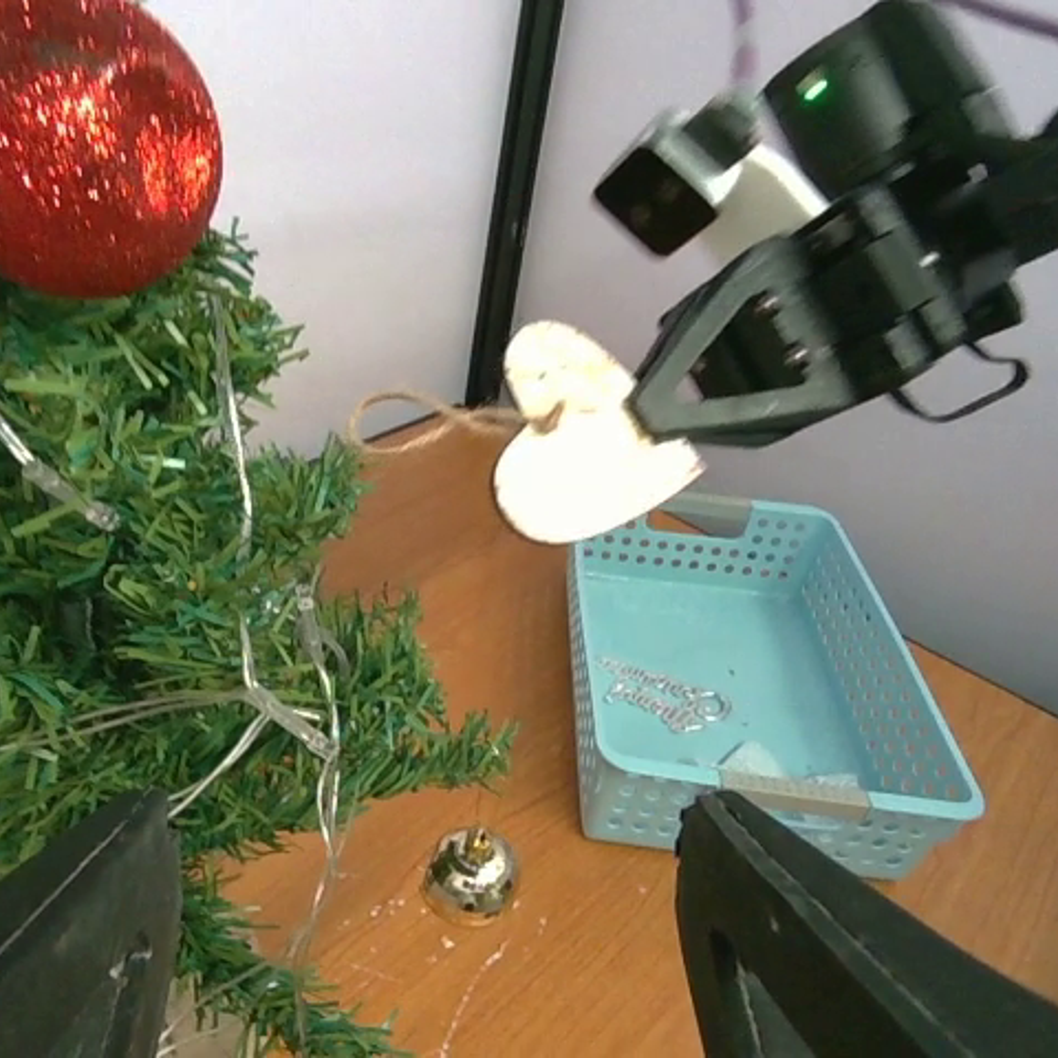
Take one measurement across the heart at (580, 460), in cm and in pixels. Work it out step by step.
Actual size ≈ 6.3 cm
Edge pixels: (504, 372), (631, 519)
Size in the image = sqrt((631 - 504)^2 + (519 - 372)^2) = 194 px
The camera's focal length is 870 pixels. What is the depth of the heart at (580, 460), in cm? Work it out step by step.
Depth = focal length * actual size / size in the image = 870 * 6.3 / 194 = 28.3 cm
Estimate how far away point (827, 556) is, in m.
0.667
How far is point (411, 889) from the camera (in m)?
0.477
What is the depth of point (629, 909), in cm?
47.9
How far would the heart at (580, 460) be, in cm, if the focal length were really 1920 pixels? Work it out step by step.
Depth = focal length * actual size / size in the image = 1920 * 6.3 / 194 = 62.4 cm
